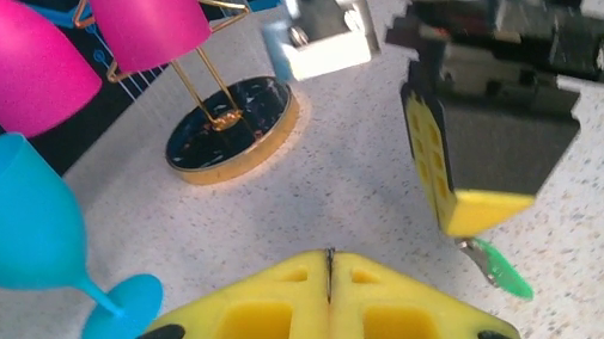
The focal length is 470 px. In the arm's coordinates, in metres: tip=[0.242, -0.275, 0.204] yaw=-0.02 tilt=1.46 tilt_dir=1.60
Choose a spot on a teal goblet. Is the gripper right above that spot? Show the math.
Teal goblet: at (11, 216)
Where the gripper would land: below the picture
Error right in the picture ≈ -0.224 m
Error up in the picture ≈ 0.131 m
Picture right, in the arm's axes = (cos(yaw), sin(yaw)) = (cos(-0.02), sin(-0.02)) = (1.000, -0.020)
Picture up, in the arm's axes = (-sin(yaw), cos(yaw)) = (0.020, 1.000)
Move = error right × picture right + error up × picture up = -0.224 × (1.000, -0.020) + 0.131 × (0.020, 1.000) = (-0.221, 0.135) m
Goal = tip + move = (0.242, -0.275) + (-0.221, 0.135) = (0.021, -0.140) m
Distance to move = √((-0.221)² + 0.135²) = 0.259 m
Lined up (within 0.02 m)? 0.259 ≥ 0.02, so no
